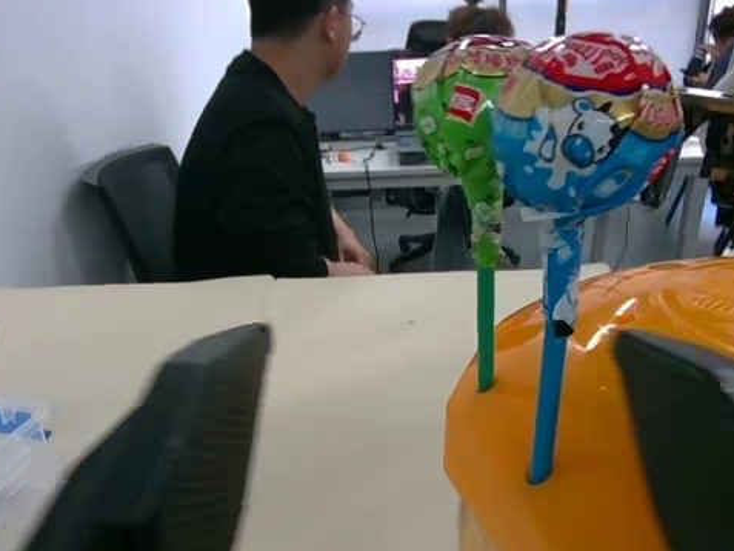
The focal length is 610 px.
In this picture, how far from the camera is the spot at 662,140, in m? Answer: 0.095
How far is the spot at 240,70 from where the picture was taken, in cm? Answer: 99.7
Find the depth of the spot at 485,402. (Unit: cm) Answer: 13.1
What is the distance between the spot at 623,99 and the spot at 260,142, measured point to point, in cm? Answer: 87.6
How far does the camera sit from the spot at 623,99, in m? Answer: 0.094
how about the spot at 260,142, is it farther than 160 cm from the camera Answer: no
